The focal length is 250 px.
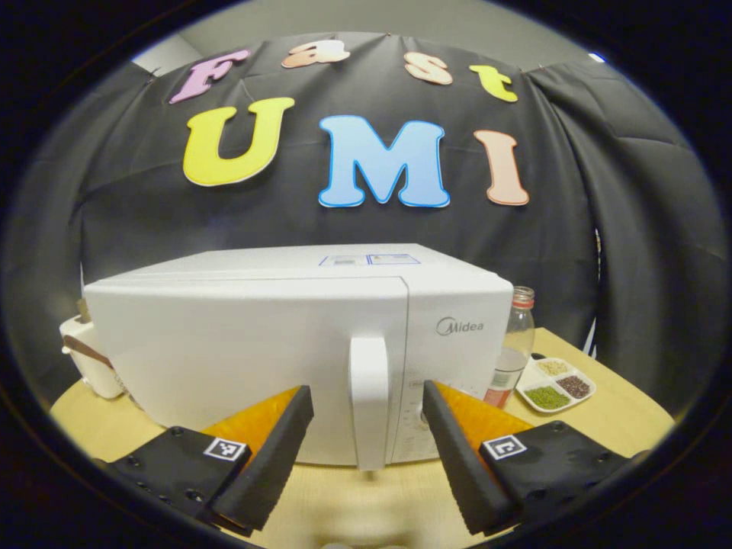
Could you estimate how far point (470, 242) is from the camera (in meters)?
0.652

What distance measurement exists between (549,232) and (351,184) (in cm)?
68.8

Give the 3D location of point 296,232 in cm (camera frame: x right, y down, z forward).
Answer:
(-17.4, -12.1, 58.8)

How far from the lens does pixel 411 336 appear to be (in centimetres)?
14.9

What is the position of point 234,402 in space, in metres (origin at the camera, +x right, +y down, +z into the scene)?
(-0.114, 0.125, 0.160)

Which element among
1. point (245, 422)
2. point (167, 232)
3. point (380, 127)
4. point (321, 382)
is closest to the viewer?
point (245, 422)

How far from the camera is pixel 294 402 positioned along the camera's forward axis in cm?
11.6

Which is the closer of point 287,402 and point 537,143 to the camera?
point 287,402

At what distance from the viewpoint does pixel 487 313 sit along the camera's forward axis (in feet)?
0.484

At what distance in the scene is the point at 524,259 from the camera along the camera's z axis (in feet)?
2.176

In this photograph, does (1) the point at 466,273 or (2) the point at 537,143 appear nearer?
(1) the point at 466,273

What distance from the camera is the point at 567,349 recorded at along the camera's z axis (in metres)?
0.431

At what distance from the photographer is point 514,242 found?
0.657m

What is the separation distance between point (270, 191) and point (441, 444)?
2.130 feet

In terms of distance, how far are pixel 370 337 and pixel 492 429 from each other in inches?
3.75

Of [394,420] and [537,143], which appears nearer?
[394,420]

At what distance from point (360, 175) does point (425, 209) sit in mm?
203

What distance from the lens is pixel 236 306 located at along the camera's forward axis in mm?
138

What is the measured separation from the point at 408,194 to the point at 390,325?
55.8 cm

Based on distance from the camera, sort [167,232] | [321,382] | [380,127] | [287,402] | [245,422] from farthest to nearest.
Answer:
[380,127] → [167,232] → [321,382] → [287,402] → [245,422]

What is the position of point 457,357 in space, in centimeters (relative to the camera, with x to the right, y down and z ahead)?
(6.5, 6.7, 15.6)

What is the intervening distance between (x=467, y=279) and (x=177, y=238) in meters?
0.698

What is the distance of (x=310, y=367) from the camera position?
0.498 ft
